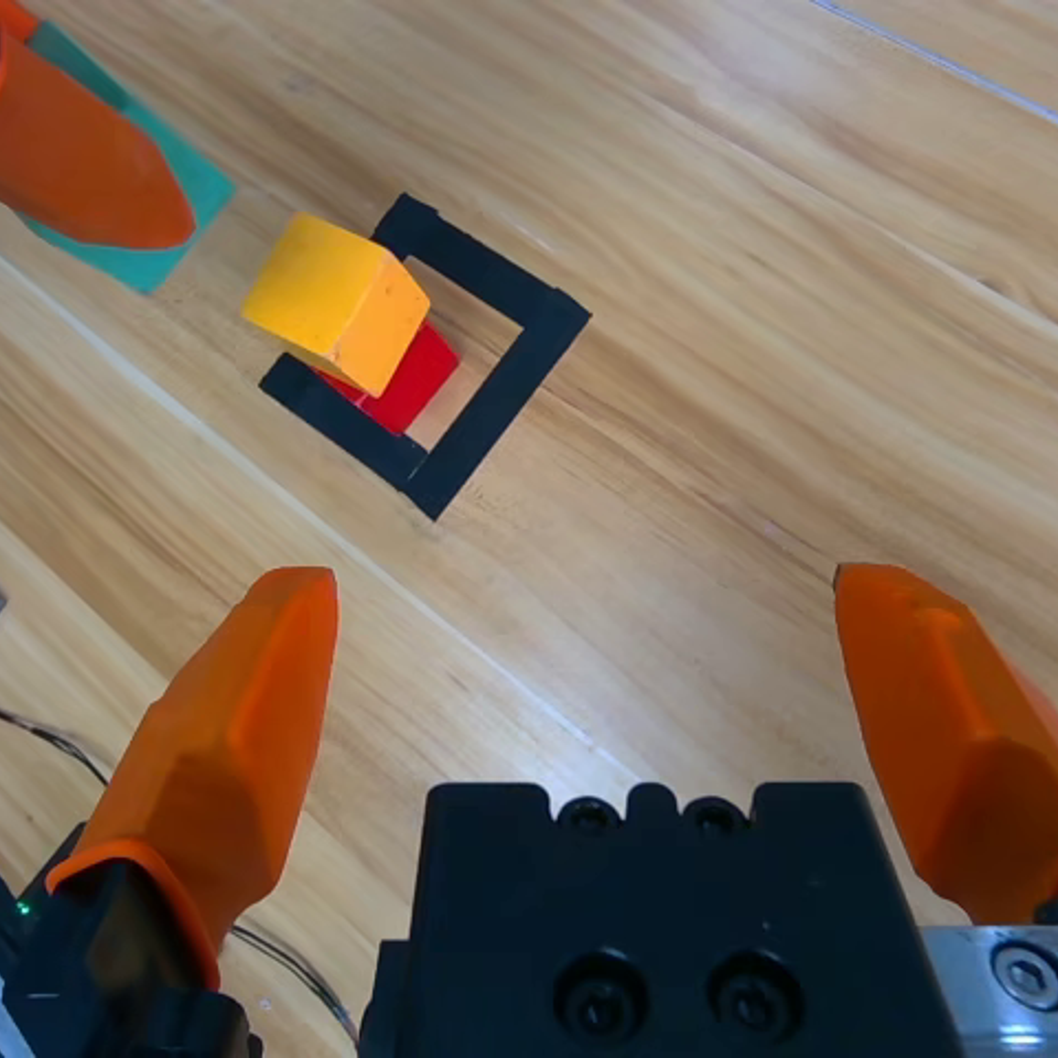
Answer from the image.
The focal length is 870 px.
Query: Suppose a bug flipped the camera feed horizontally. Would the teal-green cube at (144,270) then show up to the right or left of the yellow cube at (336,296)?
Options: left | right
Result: right
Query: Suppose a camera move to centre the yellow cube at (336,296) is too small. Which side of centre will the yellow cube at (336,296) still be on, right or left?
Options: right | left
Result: left
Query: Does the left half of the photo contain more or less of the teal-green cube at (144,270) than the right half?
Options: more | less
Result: more
